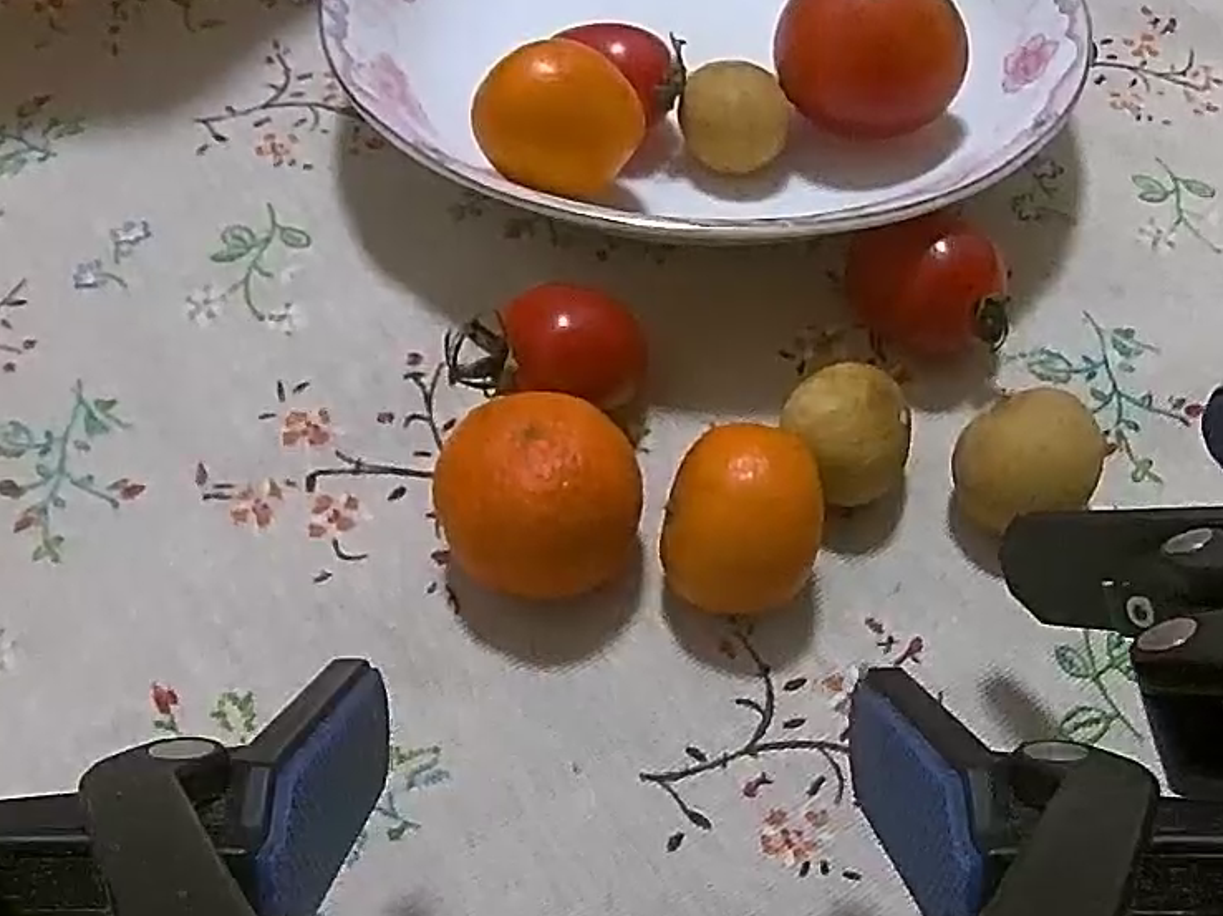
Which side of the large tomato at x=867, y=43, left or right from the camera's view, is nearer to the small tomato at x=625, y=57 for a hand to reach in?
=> left
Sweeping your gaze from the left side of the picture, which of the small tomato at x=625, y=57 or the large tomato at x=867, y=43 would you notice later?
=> the large tomato
